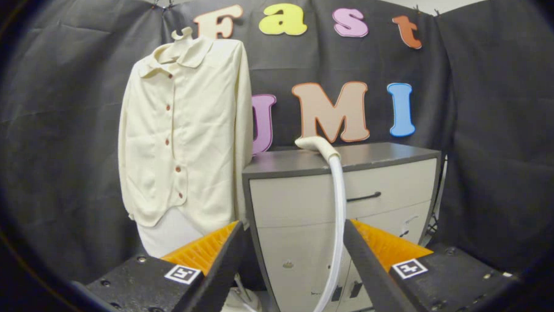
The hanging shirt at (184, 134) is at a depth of 463 mm.
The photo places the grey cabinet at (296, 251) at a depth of 468 mm.
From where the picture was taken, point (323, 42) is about 769 mm away.
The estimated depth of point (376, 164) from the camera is 423 mm.
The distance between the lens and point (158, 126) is 468 mm.
